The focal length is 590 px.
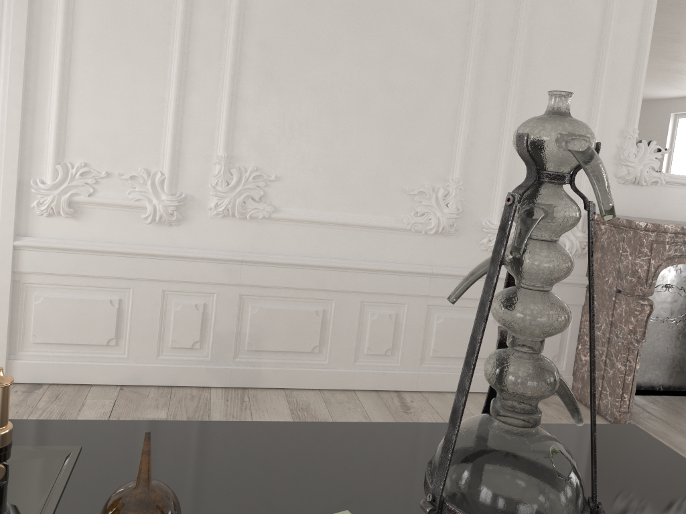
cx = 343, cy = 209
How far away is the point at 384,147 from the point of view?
3548 millimetres

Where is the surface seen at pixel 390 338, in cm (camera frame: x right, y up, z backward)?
(30, -80, -367)

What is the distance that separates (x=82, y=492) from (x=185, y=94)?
2661 millimetres

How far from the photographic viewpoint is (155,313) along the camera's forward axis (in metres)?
3.36

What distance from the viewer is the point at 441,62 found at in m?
3.57

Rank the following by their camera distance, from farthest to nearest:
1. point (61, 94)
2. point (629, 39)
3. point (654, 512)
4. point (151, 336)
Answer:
1. point (629, 39)
2. point (151, 336)
3. point (61, 94)
4. point (654, 512)

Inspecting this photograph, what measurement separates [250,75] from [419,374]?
2.10 m

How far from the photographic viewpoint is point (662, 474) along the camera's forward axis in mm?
1134

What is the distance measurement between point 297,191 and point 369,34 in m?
1.01

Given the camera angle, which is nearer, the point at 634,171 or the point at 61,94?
the point at 61,94

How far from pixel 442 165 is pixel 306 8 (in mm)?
1229

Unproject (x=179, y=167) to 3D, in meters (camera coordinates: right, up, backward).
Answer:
(-0.91, 0.23, -3.31)

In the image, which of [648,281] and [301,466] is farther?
[648,281]

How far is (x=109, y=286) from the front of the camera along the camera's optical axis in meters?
3.29

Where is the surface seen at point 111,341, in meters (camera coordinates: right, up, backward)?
(-1.30, -0.74, -3.32)

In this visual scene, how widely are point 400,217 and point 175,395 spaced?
5.43 feet

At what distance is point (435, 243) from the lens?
3.69m

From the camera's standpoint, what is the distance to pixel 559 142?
0.74 metres

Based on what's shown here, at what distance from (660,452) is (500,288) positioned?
2581mm

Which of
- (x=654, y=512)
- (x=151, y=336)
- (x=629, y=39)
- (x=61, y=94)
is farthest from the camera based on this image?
(x=629, y=39)

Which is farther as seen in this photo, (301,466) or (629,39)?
(629,39)

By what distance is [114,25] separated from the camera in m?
3.16

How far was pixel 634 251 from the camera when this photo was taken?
3.52m
